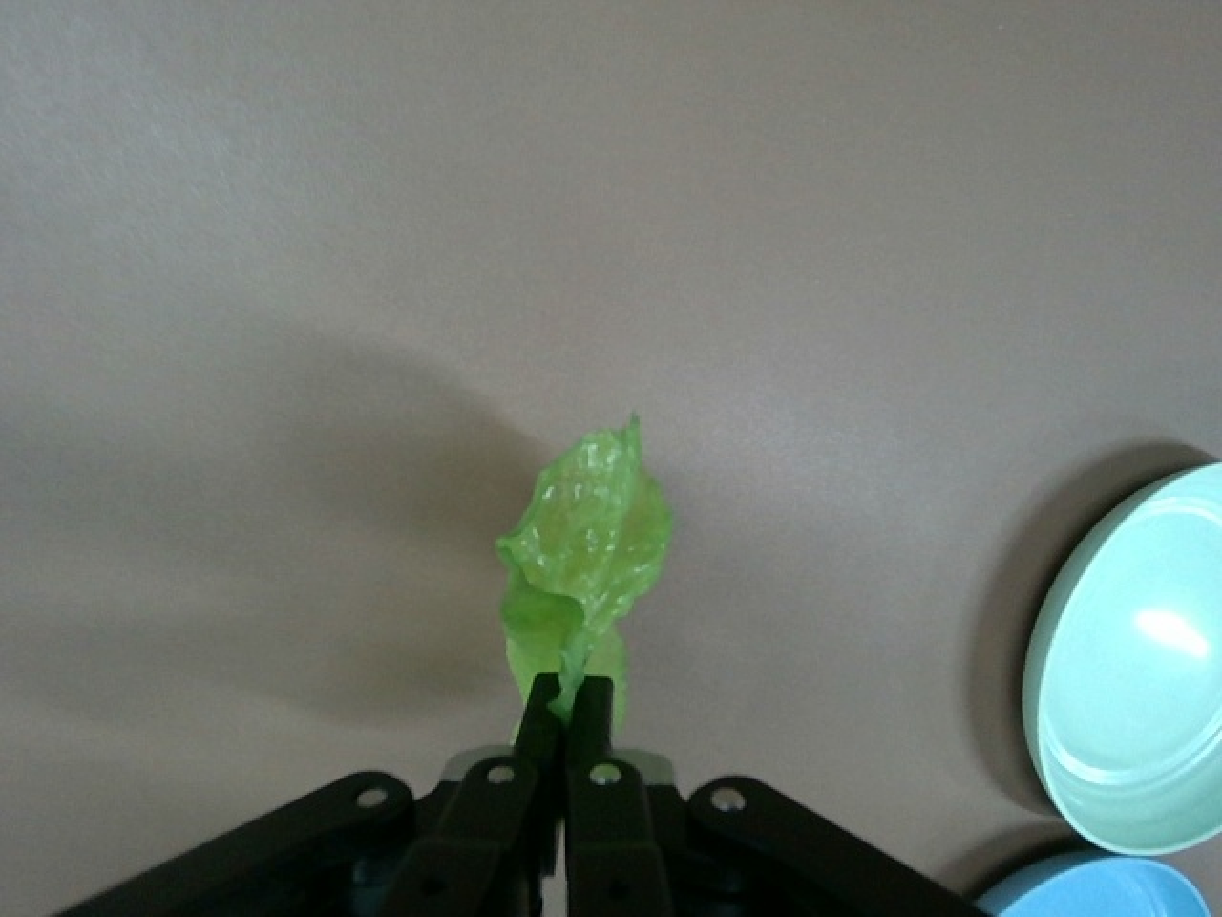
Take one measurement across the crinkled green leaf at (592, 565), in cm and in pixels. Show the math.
Physical size: about 3.7 cm
Edges: (497, 541), (654, 582)
Size in the image = sqrt((654 - 497)^2 + (582 - 541)^2) = 162 px
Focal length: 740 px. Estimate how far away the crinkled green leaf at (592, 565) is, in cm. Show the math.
Depth = focal length * physical size / size in the image = 740 * 3.7 / 162 = 16.9 cm
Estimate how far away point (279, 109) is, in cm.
22.3
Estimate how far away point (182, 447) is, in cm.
22.9
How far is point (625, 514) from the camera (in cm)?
16.5
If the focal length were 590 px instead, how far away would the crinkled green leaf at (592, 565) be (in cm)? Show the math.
Depth = focal length * physical size / size in the image = 590 * 3.7 / 162 = 13.5 cm
